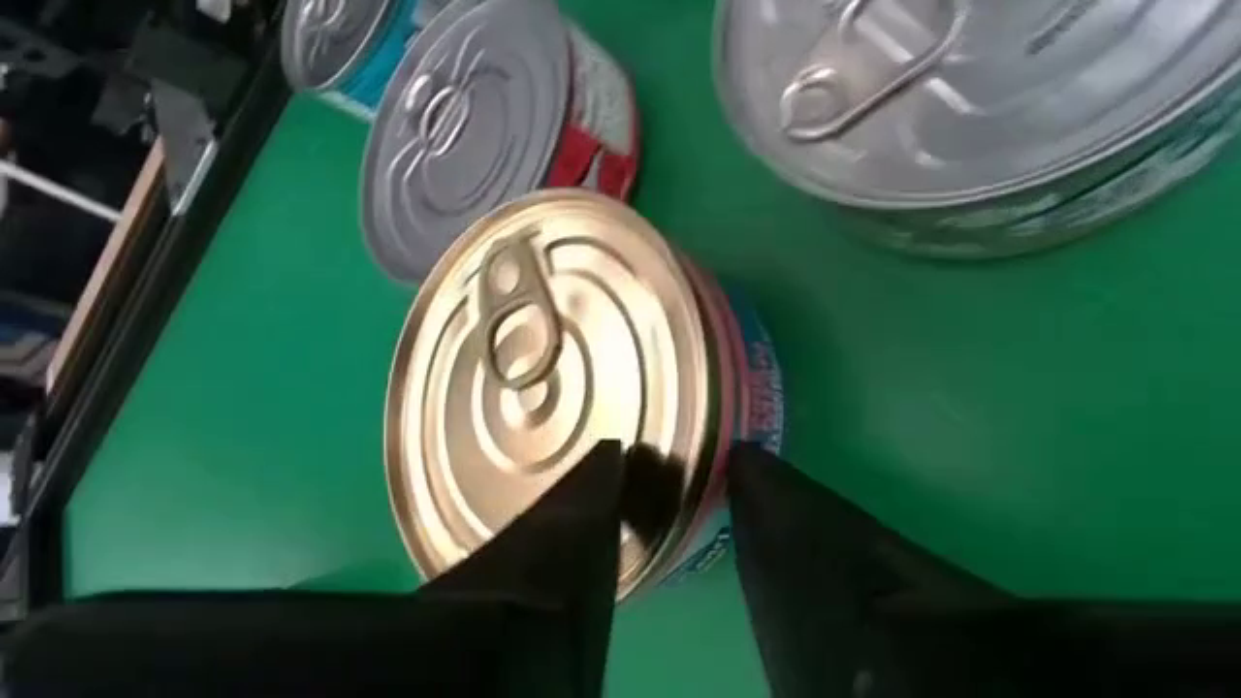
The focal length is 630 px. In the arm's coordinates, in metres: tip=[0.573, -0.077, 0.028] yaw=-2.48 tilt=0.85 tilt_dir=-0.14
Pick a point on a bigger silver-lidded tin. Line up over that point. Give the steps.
Bigger silver-lidded tin: pixel (972, 88)
Going straight down, the gripper lands at: (683, 463)
Gap right in the image ≈ 0.051 m
Gap up in the image ≈ 0.052 m
Image right, in the arm's axes = (cos(yaw), sin(yaw)) = (cos(-2.48), sin(-2.48)) = (-0.789, -0.614)
Image up, in the arm's axes = (-sin(yaw), cos(yaw)) = (0.614, -0.789)
Move = gap right × image right + gap up × image up = 0.051 × (-0.789, -0.614) + 0.052 × (0.614, -0.789) = (-0.008, -0.072) m
Goal = tip + move = (0.573, -0.077) + (-0.008, -0.072) = (0.565, -0.149) m
Distance to move = √((-0.008)² + (-0.072)²) = 0.072 m
Lined up to begin with (within 0.02 m)? 0.072 ≥ 0.02, so no
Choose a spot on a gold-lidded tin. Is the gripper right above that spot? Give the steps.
Gold-lidded tin: pixel (553, 388)
Going straight down, the gripper lands at: (683, 463)
Gap right in the image ≈ -0.019 m
Gap up in the image ≈ 0.013 m
Image right, in the arm's axes = (cos(yaw), sin(yaw)) = (cos(-2.48), sin(-2.48)) = (-0.789, -0.614)
Image up, in the arm's axes = (-sin(yaw), cos(yaw)) = (0.614, -0.789)
Move = gap right × image right + gap up × image up = -0.019 × (-0.789, -0.614) + 0.013 × (0.614, -0.789) = (0.023, 0.001) m
Goal = tip + move = (0.573, -0.077) + (0.023, 0.001) = (0.596, -0.076) m
Distance to move = √(0.023² + 0.001²) = 0.023 m
Lined up (within 0.02 m)? 0.023 ≥ 0.02, so no
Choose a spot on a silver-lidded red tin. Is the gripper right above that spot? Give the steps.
Silver-lidded red tin: pixel (485, 117)
Going straight down, the gripper lands at: (683, 463)
Gap right in the image ≈ -0.055 m
Gap up in the image ≈ 0.089 m
Image right, in the arm's axes = (cos(yaw), sin(yaw)) = (cos(-2.48), sin(-2.48)) = (-0.789, -0.614)
Image up, in the arm's axes = (-sin(yaw), cos(yaw)) = (0.614, -0.789)
Move = gap right × image right + gap up × image up = -0.055 × (-0.789, -0.614) + 0.089 × (0.614, -0.789) = (0.098, -0.036) m
Goal = tip + move = (0.573, -0.077) + (0.098, -0.036) = (0.671, -0.113) m
Distance to move = √(0.098² + (-0.036)²) = 0.104 m
Lined up (within 0.02 m)? 0.104 ≥ 0.02, so no
